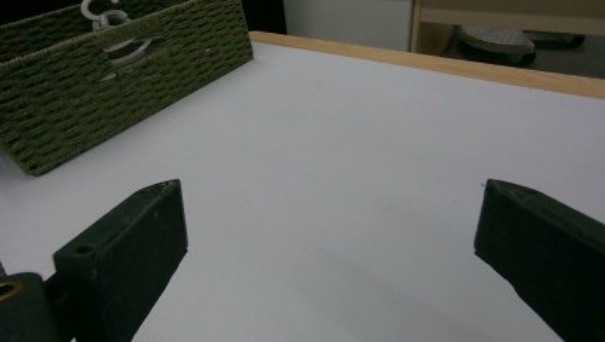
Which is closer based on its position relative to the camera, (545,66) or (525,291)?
(525,291)

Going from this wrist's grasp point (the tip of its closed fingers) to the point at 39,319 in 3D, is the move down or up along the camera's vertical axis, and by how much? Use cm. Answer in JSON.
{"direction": "down", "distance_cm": 1.7}

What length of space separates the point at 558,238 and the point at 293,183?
0.812 ft

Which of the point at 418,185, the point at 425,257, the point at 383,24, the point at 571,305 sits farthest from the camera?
the point at 383,24

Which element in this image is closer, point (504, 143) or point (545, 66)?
point (504, 143)

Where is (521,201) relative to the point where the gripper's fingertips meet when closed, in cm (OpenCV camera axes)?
(4.6, 0.1, -3.6)

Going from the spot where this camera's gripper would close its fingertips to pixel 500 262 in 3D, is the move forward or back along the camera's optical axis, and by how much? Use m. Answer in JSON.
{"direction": "back", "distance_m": 0.028}

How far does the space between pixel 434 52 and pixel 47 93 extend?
1763mm

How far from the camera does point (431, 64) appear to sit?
0.487 meters

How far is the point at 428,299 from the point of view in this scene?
0.671 feet

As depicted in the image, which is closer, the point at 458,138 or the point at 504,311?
the point at 504,311

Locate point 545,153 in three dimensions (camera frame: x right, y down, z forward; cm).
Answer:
(22.9, -1.7, 28.9)

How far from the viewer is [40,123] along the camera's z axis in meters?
0.354

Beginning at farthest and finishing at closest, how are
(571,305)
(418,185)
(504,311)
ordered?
(418,185) > (504,311) > (571,305)

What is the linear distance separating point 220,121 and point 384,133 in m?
0.212

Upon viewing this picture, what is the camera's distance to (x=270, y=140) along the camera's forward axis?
364mm

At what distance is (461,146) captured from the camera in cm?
31.2

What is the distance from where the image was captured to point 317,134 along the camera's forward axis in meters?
0.361

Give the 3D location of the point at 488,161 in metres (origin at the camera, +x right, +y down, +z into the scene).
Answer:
(0.176, -0.009, 0.291)

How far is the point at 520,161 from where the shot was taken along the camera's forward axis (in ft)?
0.937

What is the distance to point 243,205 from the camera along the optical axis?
0.958 feet

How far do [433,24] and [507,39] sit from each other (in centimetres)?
42.1

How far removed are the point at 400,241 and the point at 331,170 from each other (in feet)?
0.335

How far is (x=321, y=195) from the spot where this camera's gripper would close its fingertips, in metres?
0.177

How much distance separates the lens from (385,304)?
20.6 cm

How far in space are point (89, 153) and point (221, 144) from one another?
180mm

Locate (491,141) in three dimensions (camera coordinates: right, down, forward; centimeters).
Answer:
(19.1, -2.9, 31.1)
